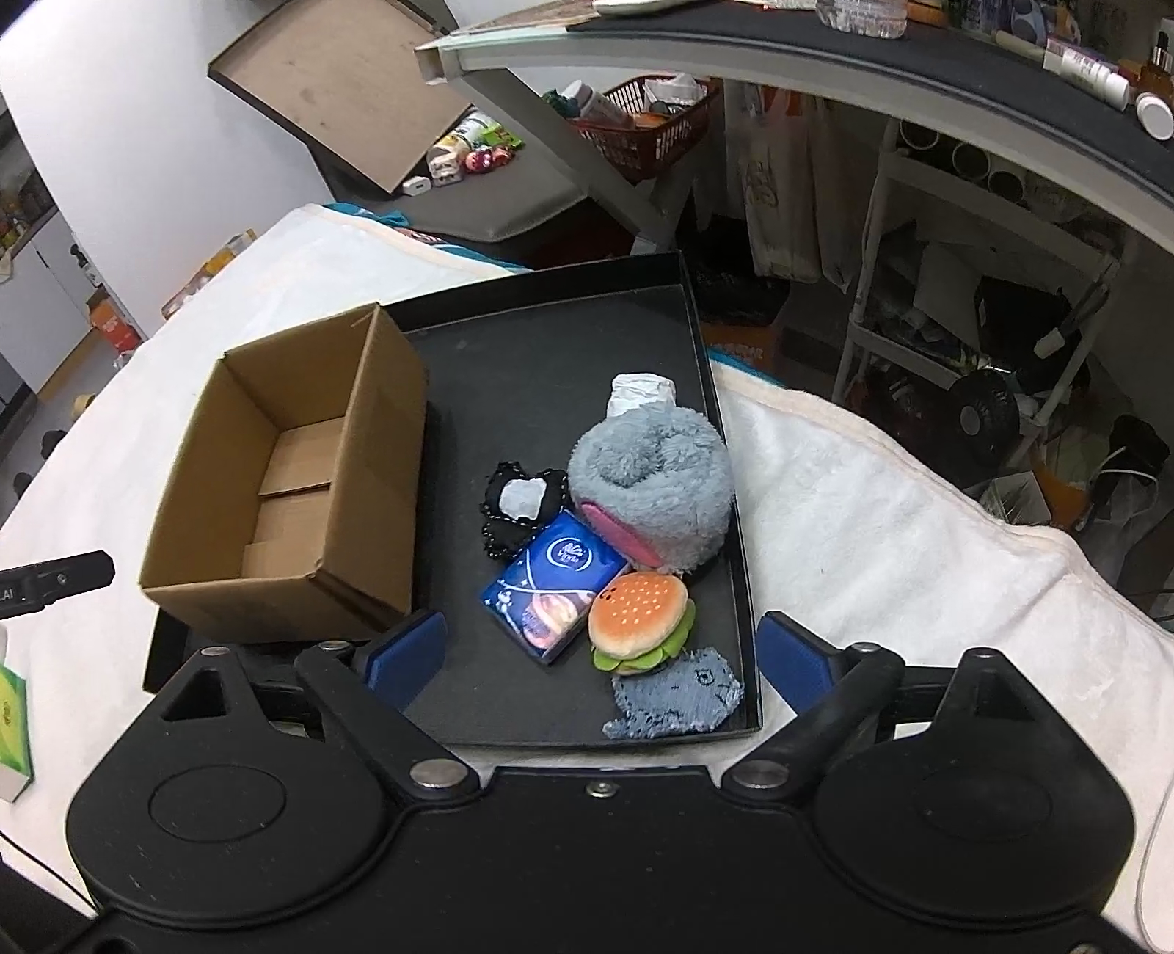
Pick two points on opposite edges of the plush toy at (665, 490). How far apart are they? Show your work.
Physical span ≈ 9.0 cm
Endpoints: (602, 421), (719, 549)
Span in pixels = √((719 - 602)² + (549 - 421)²) = 173 px
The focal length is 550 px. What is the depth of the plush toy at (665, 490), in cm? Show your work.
Distance = focal length × physical span / span in pixels = 550 × 9.0 / 173 = 28.6 cm
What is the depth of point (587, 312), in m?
0.42
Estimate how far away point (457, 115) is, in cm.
75.6
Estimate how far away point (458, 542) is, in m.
0.33
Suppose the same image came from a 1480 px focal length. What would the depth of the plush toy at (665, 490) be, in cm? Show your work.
Distance = focal length × physical span / span in pixels = 1480 × 9.0 / 173 = 77.0 cm
